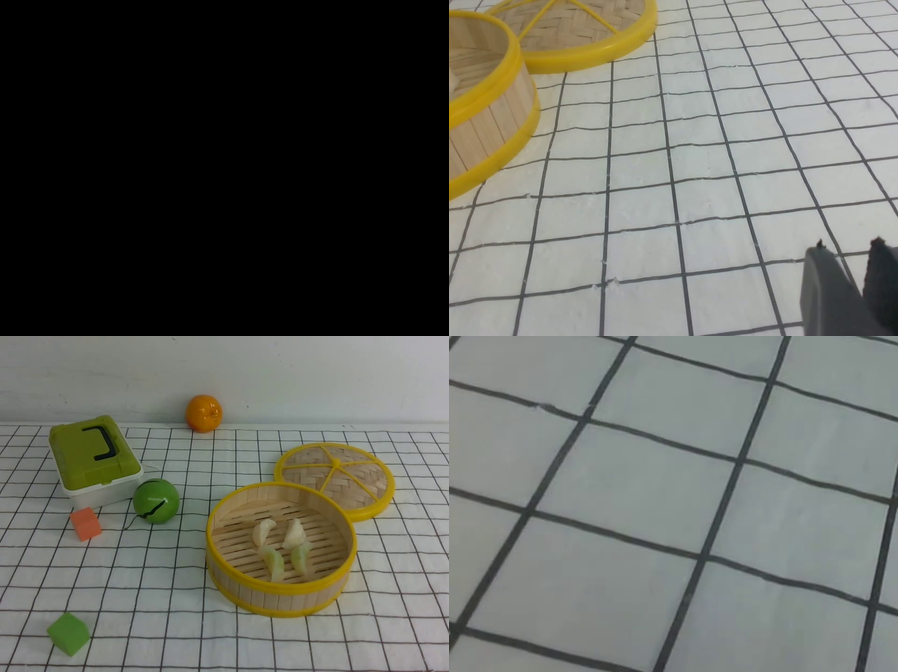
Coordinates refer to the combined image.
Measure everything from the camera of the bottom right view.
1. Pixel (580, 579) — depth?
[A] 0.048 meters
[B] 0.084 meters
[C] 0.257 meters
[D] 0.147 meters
[C] 0.257 meters
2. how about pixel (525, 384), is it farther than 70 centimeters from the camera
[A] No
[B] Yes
[A] No
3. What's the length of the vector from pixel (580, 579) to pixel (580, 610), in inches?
0.4 inches
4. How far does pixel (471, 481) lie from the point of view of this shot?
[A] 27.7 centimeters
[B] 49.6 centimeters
[A] 27.7 centimeters
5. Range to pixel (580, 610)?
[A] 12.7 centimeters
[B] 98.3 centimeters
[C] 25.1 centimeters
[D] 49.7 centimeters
[C] 25.1 centimeters
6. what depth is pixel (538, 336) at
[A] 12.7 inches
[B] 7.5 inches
[A] 12.7 inches
